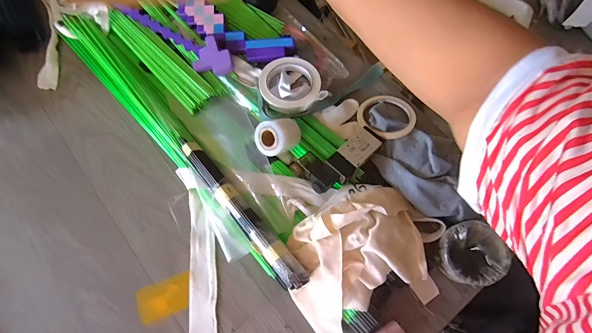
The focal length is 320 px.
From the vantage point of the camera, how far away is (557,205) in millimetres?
169

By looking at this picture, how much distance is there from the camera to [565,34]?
4.949ft

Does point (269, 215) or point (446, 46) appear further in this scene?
point (269, 215)

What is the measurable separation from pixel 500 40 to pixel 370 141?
0.866 feet

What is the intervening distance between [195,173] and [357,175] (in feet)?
0.83

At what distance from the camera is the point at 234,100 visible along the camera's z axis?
551 millimetres

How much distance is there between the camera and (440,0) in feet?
0.80

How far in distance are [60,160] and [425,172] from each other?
0.61 meters

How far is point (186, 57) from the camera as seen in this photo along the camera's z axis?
1.882 feet

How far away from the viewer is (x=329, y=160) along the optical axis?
0.47 metres

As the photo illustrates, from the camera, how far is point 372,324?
412mm

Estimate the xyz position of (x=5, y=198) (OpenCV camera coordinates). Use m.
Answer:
(-0.487, 0.054, 0.537)

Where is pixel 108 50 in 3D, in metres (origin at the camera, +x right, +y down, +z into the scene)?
(-0.344, -0.212, 0.585)

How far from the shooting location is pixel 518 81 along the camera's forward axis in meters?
0.22

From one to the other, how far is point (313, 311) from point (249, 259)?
0.12m

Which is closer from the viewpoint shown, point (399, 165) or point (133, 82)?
point (399, 165)

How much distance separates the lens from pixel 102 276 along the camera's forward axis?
0.49 metres

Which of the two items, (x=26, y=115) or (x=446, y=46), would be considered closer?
(x=446, y=46)

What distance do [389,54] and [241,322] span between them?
404 millimetres

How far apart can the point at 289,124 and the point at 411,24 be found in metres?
0.26

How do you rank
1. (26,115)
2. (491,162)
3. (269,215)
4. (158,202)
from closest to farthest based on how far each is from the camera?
(491,162)
(269,215)
(158,202)
(26,115)

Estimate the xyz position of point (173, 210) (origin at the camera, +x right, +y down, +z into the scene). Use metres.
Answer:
(-0.199, 0.071, 0.520)

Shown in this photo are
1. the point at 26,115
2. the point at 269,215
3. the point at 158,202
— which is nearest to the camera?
the point at 269,215
